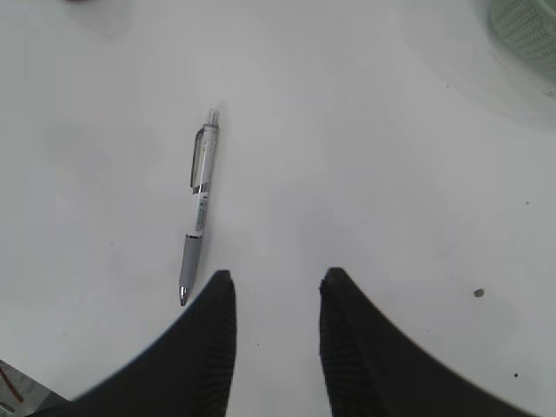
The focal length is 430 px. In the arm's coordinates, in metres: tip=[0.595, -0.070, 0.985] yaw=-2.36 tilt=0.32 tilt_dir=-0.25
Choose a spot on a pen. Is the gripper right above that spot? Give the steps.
Pen: pixel (207, 136)
Going straight down, the gripper lands at: (315, 186)
Offset right in the picture ≈ -0.079 m
Offset up in the picture ≈ 0.036 m
Picture right, in the arm's axes = (cos(yaw), sin(yaw)) = (cos(-2.36), sin(-2.36)) = (-0.710, -0.704)
Picture up, in the arm's axes = (-sin(yaw), cos(yaw)) = (0.704, -0.710)
Move = offset right · picture right + offset up · picture up = -0.079 · (-0.710, -0.704) + 0.036 · (0.704, -0.710) = (0.081, 0.030) m
New position = tip + move = (0.595, -0.070) + (0.081, 0.030) = (0.676, -0.040) m
Distance to move = √(0.081² + 0.030²) = 0.086 m
Lined up (within 0.02 m)? 0.086 ≥ 0.02, so no
